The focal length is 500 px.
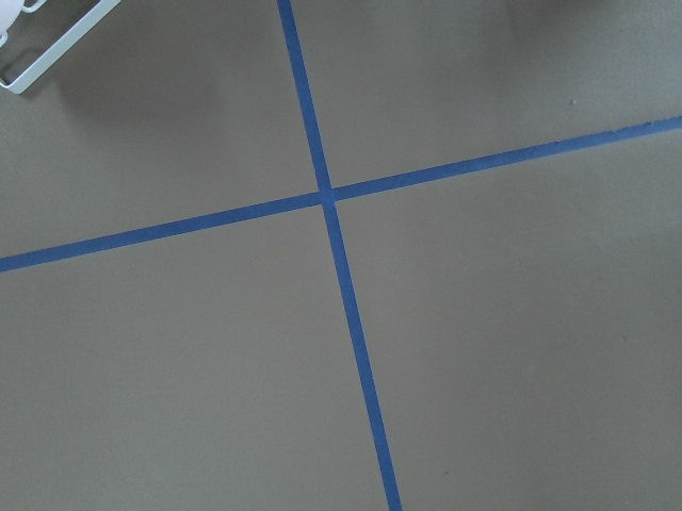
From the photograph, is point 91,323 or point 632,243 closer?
point 91,323

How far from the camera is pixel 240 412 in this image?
14.67 inches

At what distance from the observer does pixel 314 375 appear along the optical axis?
0.38 m

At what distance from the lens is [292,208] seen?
37.4cm

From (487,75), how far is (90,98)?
29.9cm

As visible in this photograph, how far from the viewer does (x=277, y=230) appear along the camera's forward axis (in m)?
0.37

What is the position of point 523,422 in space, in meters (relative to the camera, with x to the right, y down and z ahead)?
(0.143, 0.129, 0.389)

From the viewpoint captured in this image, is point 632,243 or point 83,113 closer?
point 83,113

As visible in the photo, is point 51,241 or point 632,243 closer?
point 51,241

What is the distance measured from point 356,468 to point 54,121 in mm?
342

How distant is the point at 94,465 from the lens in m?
0.36

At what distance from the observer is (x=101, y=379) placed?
36.5 cm

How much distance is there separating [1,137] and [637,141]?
48.4 centimetres

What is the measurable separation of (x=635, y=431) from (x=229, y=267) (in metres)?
0.35

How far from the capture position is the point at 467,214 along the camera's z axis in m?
0.38

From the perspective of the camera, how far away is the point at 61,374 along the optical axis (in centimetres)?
36.3

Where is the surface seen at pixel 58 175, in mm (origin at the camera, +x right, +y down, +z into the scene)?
(-207, -61, 361)

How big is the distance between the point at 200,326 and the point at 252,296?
0.143 ft

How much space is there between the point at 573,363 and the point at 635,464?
0.10 meters

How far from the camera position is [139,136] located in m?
0.37

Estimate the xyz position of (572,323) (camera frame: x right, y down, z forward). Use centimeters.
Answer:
(18.3, 5.1, 39.1)
